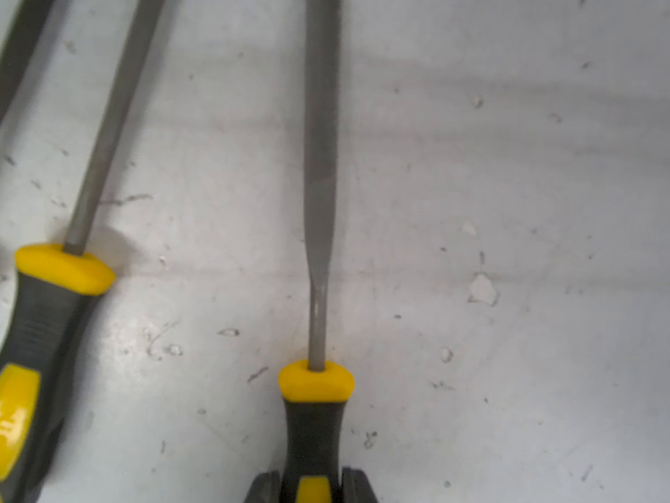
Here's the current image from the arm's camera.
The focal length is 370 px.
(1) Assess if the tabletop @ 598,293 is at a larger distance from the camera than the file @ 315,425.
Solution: Yes.
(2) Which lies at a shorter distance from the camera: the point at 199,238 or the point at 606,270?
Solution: The point at 199,238.
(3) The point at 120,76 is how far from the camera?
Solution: 8 cm.
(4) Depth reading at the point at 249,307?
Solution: 9 cm.
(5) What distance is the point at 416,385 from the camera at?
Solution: 10 cm.
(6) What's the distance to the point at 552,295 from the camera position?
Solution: 10 cm.
